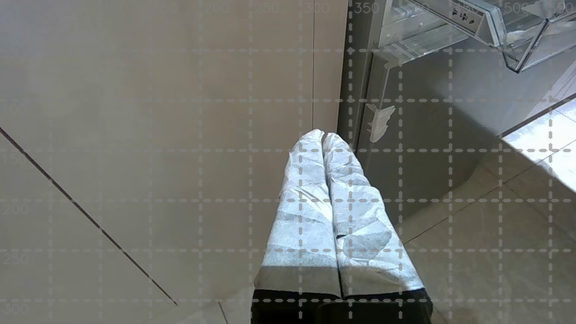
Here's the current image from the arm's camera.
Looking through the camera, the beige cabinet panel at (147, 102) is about 48.8 centimeters away.
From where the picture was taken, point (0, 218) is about 51.5 centimeters away.
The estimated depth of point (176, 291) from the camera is 94.9 centimeters.
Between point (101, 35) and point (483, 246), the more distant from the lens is point (483, 246).
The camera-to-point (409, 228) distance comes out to 120.4 centimeters.
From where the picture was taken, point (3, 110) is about 40.8 centimeters away.
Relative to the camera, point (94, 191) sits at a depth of 56.1 centimeters.
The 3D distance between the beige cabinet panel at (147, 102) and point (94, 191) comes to 19.8 centimeters.
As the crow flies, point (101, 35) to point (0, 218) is 34.8 centimeters.
